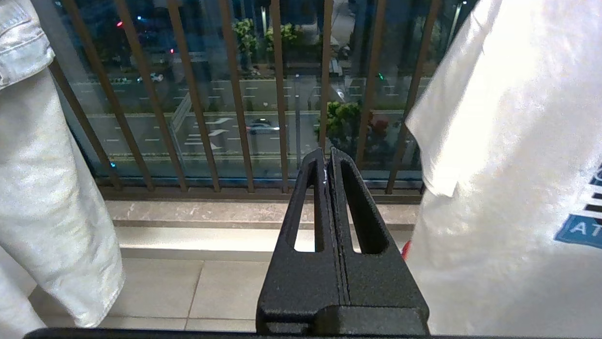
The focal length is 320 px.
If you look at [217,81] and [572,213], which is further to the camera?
[217,81]

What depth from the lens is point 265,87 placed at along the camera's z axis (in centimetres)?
92.9

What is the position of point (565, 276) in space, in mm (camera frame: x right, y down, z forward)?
(368, 149, 435)

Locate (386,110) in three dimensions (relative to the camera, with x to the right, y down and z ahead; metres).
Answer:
(0.260, -0.180, 0.962)

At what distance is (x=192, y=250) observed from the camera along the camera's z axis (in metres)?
1.21

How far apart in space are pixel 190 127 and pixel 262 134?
0.23m

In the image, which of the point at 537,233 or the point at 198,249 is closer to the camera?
the point at 537,233

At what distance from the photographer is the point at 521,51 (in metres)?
0.37

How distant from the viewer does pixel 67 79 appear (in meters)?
0.94

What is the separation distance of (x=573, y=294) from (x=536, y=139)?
0.746 feet

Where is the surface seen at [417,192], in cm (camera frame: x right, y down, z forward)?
(40.9, 8.1, 110.7)

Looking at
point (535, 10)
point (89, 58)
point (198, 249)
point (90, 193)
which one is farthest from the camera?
point (198, 249)

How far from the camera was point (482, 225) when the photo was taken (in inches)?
18.76

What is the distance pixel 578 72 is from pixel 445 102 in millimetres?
149

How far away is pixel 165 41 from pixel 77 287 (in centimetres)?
64.3

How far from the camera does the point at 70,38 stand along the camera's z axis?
857 millimetres

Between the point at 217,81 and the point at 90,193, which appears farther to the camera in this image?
the point at 217,81

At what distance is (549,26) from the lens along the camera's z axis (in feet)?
1.12

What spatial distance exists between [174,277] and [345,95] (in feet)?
3.04

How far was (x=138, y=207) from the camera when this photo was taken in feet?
3.76

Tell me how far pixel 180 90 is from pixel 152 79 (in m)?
0.08

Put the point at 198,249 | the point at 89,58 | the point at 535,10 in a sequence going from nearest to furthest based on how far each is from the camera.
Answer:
the point at 535,10 → the point at 89,58 → the point at 198,249

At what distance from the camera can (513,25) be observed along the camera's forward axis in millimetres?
366
